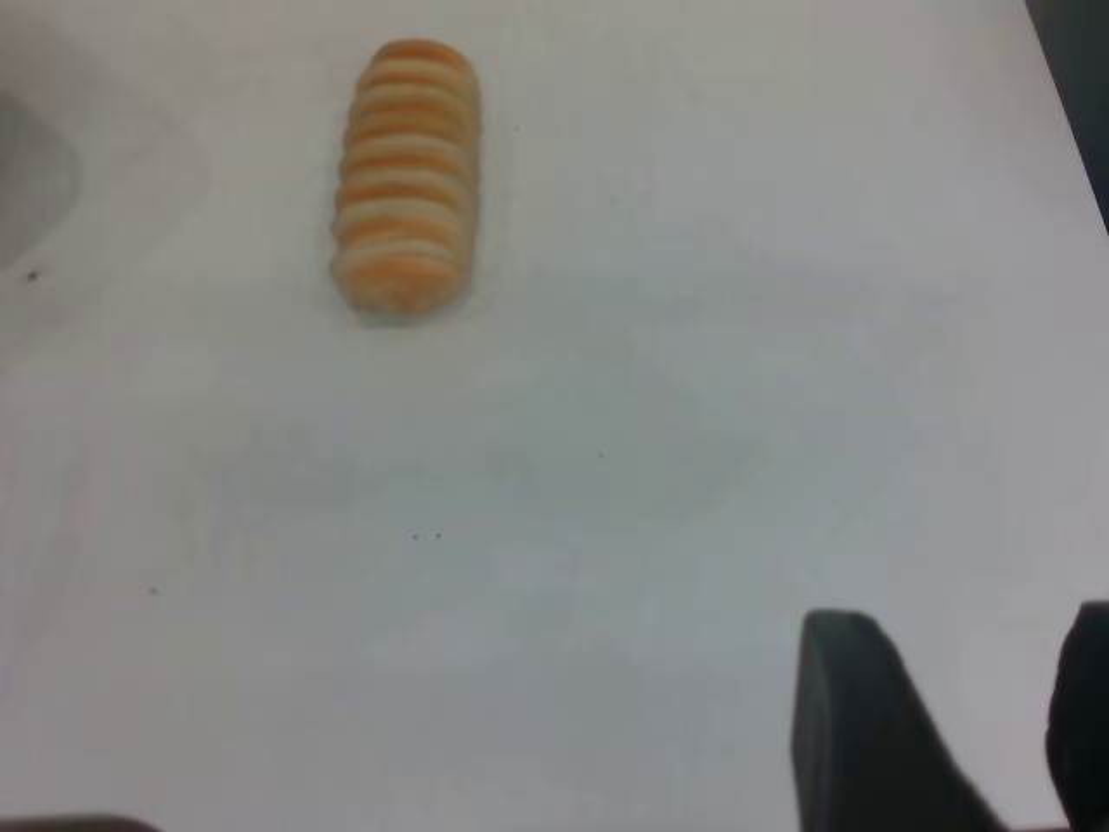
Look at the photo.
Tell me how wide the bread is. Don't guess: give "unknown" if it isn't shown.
The true width of the bread is 6.5 centimetres.

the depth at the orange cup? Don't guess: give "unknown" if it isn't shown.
unknown

